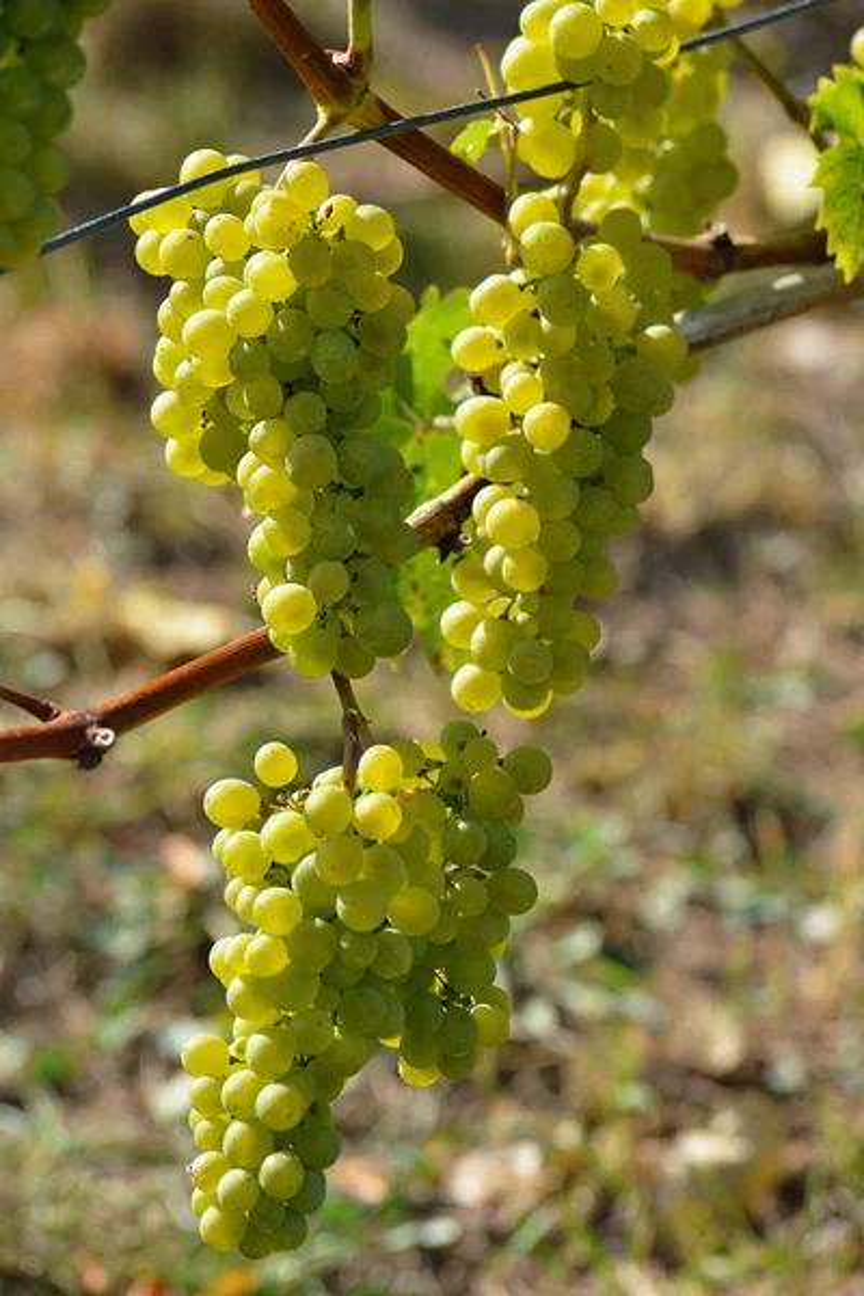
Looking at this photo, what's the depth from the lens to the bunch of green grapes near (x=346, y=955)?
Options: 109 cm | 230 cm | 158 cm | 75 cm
75 cm

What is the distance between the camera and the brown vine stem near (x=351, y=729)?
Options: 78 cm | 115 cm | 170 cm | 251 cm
78 cm

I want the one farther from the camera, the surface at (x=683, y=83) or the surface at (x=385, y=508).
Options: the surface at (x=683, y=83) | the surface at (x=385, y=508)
the surface at (x=683, y=83)

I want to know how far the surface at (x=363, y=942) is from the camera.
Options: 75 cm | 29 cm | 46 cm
75 cm

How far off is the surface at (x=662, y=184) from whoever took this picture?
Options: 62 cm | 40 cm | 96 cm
96 cm

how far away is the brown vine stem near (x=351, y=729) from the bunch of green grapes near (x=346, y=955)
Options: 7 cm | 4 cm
7 cm

